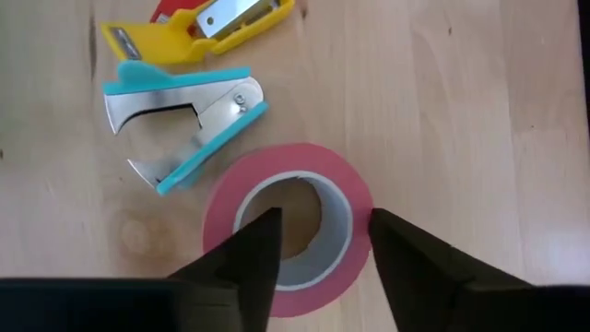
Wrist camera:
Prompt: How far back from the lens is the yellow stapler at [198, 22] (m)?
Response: around 0.116 m

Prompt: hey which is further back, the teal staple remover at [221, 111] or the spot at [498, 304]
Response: the teal staple remover at [221, 111]

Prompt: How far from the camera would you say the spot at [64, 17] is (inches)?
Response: around 4.7 in

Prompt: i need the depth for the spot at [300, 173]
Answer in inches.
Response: around 4.1 in

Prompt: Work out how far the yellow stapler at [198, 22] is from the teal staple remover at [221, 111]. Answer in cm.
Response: around 3.5 cm

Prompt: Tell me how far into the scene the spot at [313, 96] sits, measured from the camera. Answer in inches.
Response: around 5.3 in

